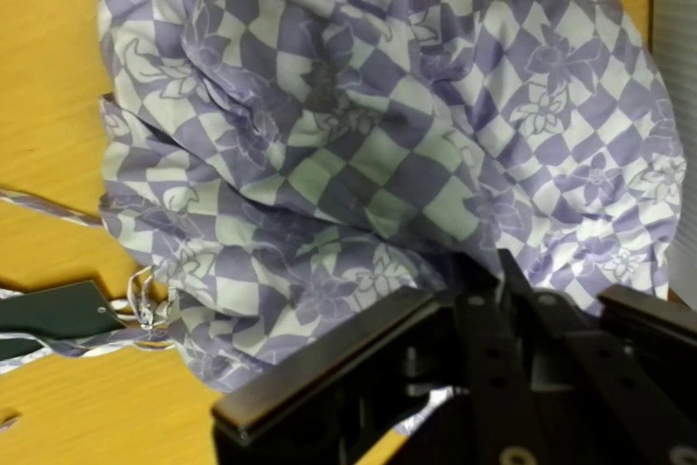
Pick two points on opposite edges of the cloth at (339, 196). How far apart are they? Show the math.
True span ~ 26.5 cm
Edges: (103, 196), (681, 196)
Span in pixels = 681 - 103 = 578 px
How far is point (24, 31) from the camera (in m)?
0.188
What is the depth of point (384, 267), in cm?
16.1
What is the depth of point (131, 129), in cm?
19.7
